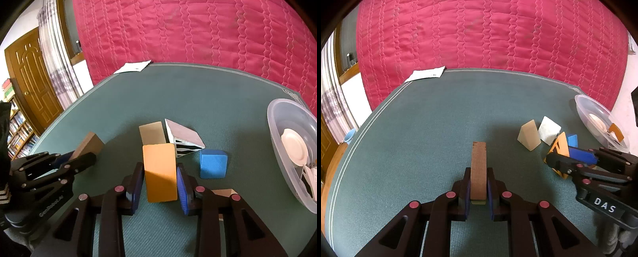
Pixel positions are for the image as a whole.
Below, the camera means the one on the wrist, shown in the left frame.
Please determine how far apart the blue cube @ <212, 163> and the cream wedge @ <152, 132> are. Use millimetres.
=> Roughly 82 millimetres.
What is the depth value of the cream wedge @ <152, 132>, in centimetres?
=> 15.4 centimetres, roughly.
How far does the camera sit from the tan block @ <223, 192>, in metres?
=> It's about 0.092 metres away.
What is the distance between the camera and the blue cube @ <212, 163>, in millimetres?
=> Around 117 millimetres.
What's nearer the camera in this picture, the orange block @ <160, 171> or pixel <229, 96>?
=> The closer one is the orange block @ <160, 171>.
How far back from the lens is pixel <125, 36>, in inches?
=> Roughly 16.6 inches.
